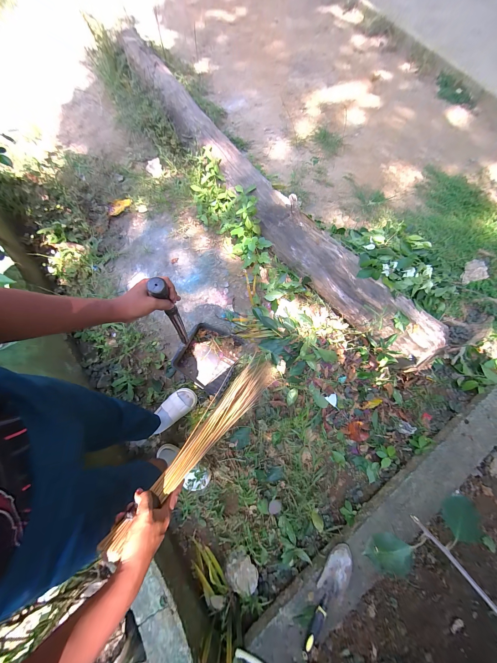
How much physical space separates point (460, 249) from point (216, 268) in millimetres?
1334

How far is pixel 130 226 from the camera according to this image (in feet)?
4.090

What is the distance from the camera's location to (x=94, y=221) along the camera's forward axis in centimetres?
121.5

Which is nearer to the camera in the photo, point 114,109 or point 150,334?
point 150,334

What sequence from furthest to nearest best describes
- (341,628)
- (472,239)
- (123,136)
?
(123,136) → (472,239) → (341,628)

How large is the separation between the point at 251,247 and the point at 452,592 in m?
1.521

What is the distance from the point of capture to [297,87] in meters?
1.519

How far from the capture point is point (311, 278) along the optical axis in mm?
1028

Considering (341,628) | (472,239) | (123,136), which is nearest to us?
(341,628)

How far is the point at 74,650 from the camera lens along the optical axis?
0.756 ft

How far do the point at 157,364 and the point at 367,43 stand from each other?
9.169 ft

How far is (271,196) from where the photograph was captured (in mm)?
1067

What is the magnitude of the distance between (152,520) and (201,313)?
86.5cm

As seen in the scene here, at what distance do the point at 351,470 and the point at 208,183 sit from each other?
5.178ft

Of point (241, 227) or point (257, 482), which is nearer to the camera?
point (257, 482)

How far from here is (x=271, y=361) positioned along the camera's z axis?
960 millimetres

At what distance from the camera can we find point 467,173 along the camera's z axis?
1338 millimetres

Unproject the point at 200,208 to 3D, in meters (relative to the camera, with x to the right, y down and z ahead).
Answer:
(-0.269, -0.691, 1.210)

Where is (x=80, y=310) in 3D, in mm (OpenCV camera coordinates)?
(-260, -32, 332)

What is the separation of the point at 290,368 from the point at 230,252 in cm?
68.9

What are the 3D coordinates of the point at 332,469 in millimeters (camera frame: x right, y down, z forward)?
(352, 576, 903)

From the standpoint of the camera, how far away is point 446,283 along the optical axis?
3.457 feet
